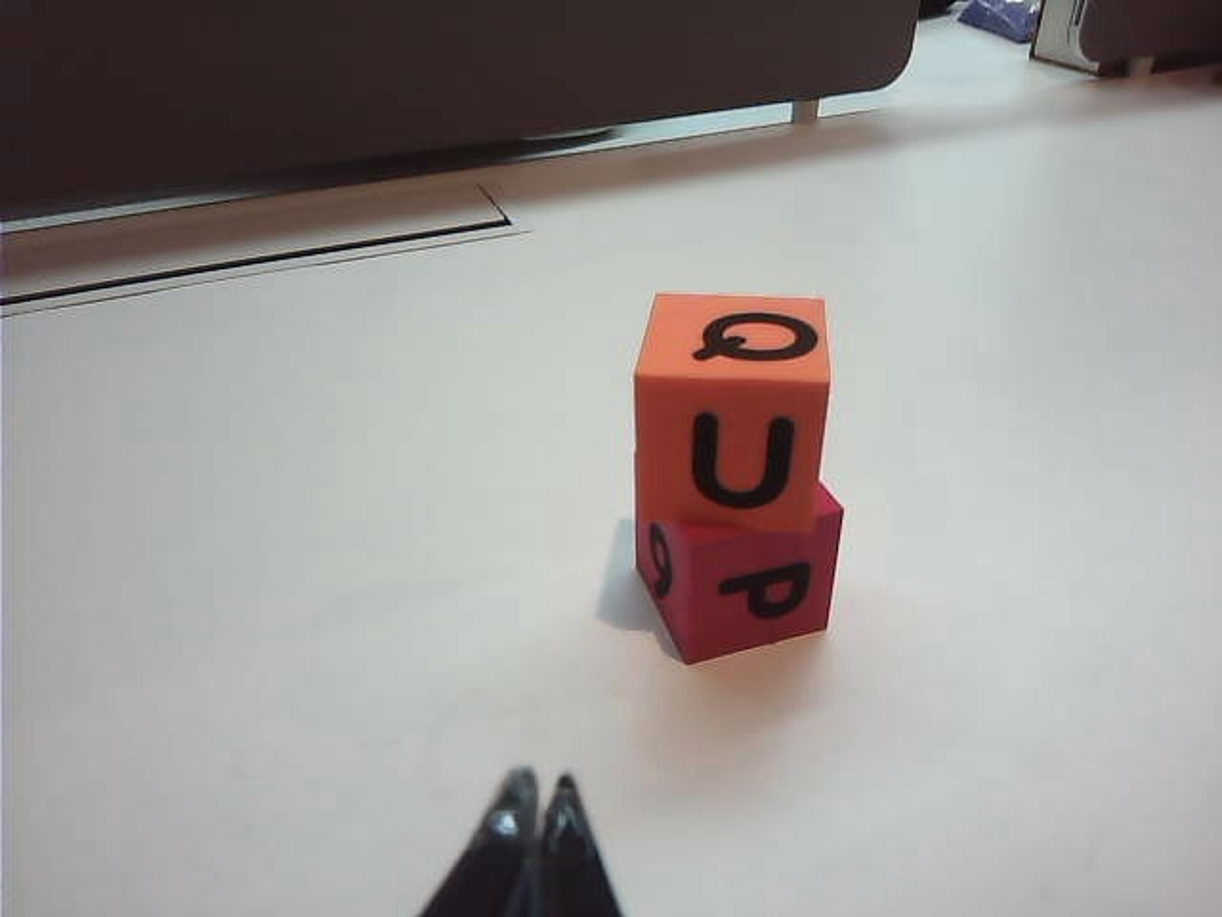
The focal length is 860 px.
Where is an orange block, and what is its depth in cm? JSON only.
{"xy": [732, 411], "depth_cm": 23.3}
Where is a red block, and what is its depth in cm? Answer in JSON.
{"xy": [743, 572], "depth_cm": 26.4}
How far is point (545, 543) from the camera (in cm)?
33.2
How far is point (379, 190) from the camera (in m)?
0.69
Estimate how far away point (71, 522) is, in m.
0.35
